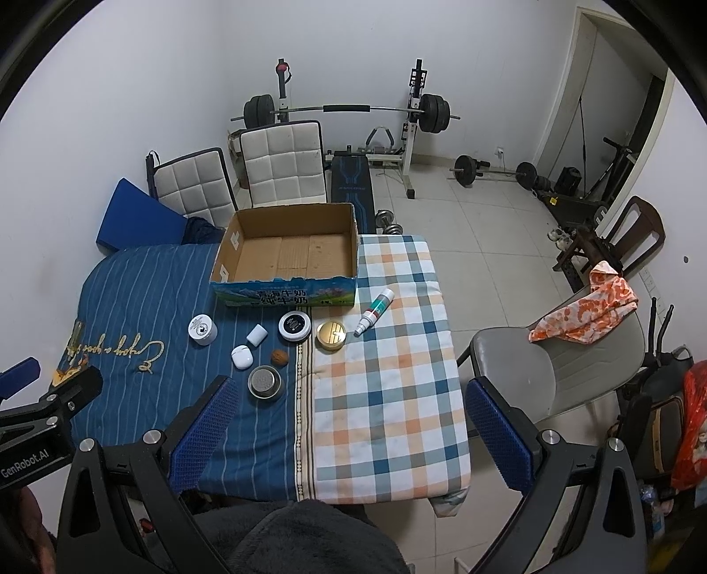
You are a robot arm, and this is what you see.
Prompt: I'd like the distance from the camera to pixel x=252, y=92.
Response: 1.7 metres.

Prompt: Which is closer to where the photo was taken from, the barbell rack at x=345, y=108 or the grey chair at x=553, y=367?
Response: The grey chair.

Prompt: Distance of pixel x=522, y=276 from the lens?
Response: 1.7 metres.

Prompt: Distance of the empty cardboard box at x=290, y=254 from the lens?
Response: 0.8 metres.

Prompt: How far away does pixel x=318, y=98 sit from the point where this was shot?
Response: 1.8 metres.

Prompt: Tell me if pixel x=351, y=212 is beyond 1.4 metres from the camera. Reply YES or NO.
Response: NO.

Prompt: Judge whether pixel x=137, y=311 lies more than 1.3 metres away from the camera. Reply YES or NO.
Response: NO.

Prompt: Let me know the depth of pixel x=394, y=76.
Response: 1.7 metres.

